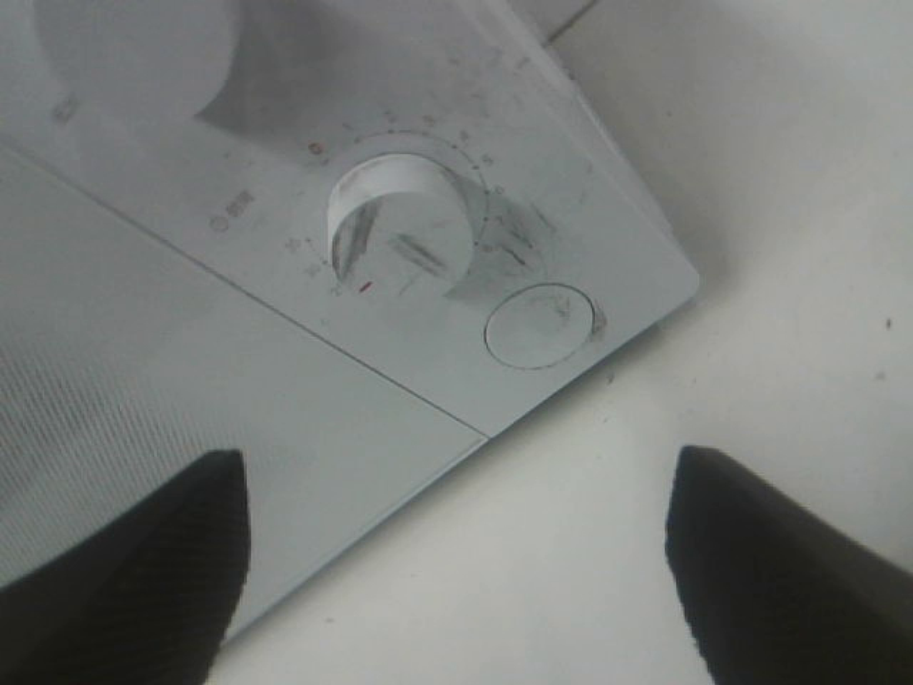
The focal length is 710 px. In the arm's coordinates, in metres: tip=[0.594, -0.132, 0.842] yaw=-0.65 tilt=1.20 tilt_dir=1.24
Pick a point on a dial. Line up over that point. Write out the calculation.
Dial: pixel (397, 214)
Spot straight below the gripper: (714, 654)
Error right in the image ≈ -0.011 m
Error up in the image ≈ 0.076 m
Image right, in the arm's axes = (cos(yaw), sin(yaw)) = (cos(-0.65), sin(-0.65)) = (0.796, -0.605)
Image up, in the arm's axes = (-sin(yaw), cos(yaw)) = (0.605, 0.796)
Move = error right × image right + error up × image up = -0.011 × (0.796, -0.605) + 0.076 × (0.605, 0.796) = (0.037, 0.067) m
Goal = tip + move = (0.594, -0.132) + (0.037, 0.067) = (0.631, -0.065) m
Length of the move = √(0.037² + 0.067²) = 0.077 m
Lined up before the move (within 0.02 m)? 0.077 ≥ 0.02, so no
